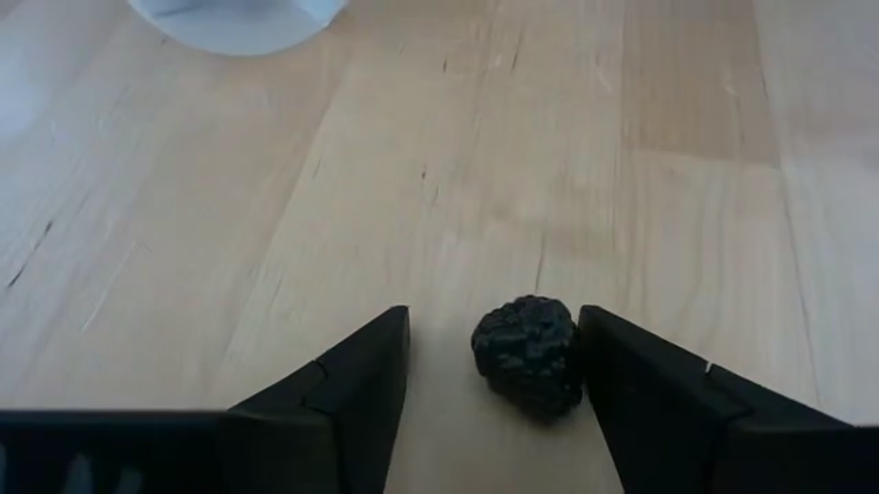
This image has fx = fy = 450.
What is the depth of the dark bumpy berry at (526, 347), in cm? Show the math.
True span ≈ 2.6 cm
Edges: (505, 304), (562, 417)
Span in pixels = sqrt((562 - 505)^2 + (417 - 304)^2) = 127 px
Distance = focal length * true span / span in pixels = 450 * 2.6 / 127 = 9.2 cm
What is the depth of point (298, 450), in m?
0.04
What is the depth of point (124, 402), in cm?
10.1
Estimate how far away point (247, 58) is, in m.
0.15
